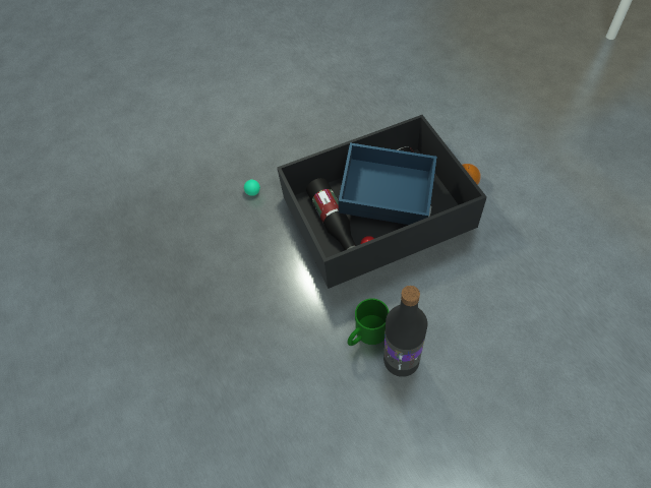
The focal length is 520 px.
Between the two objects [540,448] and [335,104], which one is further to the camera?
[335,104]

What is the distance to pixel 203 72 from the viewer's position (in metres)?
1.670

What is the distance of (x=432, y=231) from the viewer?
1191 millimetres

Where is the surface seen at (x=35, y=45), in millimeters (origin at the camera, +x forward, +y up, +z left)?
(1822, 701, 1024)

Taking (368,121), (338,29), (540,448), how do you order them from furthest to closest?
(338,29)
(368,121)
(540,448)

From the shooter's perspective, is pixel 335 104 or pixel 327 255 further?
pixel 335 104

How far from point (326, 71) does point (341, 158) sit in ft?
1.475

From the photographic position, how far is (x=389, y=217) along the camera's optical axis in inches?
47.49

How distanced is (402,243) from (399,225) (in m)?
0.116

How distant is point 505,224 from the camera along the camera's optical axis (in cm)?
126.7

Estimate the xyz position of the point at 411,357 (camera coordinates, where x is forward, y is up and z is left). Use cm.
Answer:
(98.9, -21.7, -16.4)

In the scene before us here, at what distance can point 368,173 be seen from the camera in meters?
1.273

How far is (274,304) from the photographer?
119.3cm

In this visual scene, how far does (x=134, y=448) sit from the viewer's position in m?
1.038

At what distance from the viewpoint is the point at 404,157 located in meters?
1.231

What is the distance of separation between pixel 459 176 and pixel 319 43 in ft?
2.514

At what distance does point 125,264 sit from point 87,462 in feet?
1.508
